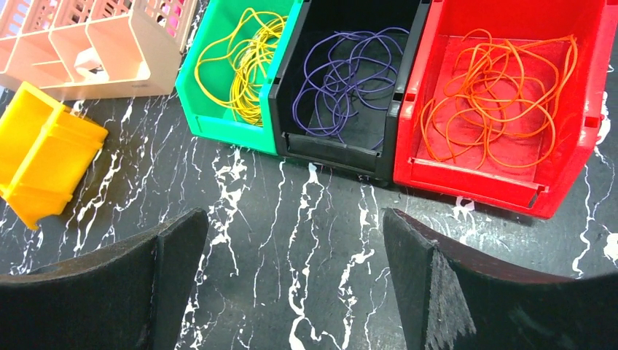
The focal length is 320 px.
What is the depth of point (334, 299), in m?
0.301
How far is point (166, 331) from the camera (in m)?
0.104
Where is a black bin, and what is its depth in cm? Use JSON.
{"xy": [327, 16], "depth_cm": 33.3}
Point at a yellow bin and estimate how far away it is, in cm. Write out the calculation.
Pixel: (50, 138)
Edges: (8, 204), (66, 107)
Size in pixels = sqrt((66 - 8)^2 + (204 - 107)^2) = 113 px
Physical size ≈ 14.6 cm
Distance from the camera = focal length * physical size / size in pixels = 320 * 14.6 / 113 = 41.3 cm
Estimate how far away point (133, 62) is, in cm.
48.2
